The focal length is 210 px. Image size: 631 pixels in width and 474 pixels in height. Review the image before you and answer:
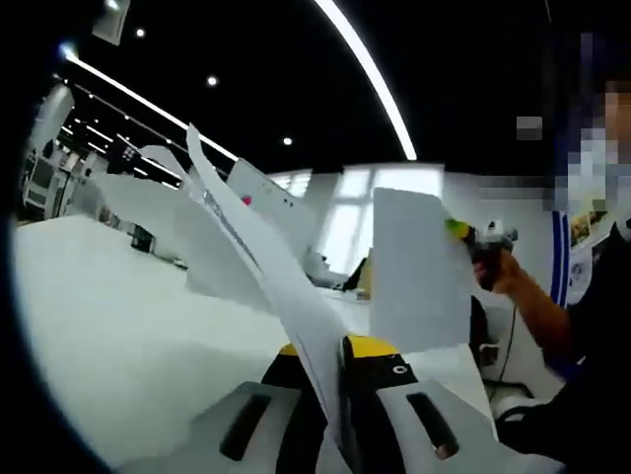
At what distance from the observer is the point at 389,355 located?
79mm

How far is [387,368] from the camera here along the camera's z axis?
68 mm

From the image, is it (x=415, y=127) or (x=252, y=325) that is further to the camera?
(x=415, y=127)

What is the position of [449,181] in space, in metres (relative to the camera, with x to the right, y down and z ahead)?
(1.585, -0.776, 2.470)

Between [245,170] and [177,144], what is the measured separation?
4.607m

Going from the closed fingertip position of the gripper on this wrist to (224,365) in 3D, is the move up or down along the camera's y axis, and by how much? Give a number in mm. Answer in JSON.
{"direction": "down", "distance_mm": 89}

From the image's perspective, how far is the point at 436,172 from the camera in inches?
102.98

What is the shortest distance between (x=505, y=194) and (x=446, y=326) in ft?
8.919

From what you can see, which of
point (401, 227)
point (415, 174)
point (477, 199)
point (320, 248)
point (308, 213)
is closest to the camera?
point (401, 227)

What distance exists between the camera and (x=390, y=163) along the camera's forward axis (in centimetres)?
307.3

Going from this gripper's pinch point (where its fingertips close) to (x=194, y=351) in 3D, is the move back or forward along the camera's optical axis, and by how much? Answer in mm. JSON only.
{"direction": "forward", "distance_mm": 47}

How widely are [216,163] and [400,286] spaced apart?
5793mm

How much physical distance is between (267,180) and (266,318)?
1.070 m

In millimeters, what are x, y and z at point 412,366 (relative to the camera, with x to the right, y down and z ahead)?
(147, 240, 313)

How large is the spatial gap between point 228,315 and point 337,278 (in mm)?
2548

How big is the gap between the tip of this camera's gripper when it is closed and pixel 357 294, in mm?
1517

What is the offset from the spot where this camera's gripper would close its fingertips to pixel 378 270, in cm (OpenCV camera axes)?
(6.5, -0.5, 16.0)

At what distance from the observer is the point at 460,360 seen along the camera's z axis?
14.05 inches

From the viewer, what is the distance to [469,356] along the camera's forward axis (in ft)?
1.279

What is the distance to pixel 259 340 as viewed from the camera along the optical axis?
28.5 cm

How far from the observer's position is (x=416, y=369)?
297 mm

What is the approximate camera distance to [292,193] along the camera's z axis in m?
3.999

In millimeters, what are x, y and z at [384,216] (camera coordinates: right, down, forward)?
(77, -32, 311)

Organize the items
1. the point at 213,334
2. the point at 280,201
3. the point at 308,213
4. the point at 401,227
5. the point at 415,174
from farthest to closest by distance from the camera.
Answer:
the point at 415,174
the point at 308,213
the point at 280,201
the point at 401,227
the point at 213,334

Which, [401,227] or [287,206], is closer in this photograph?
[401,227]

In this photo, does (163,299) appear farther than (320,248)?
No

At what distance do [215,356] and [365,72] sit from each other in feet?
6.708
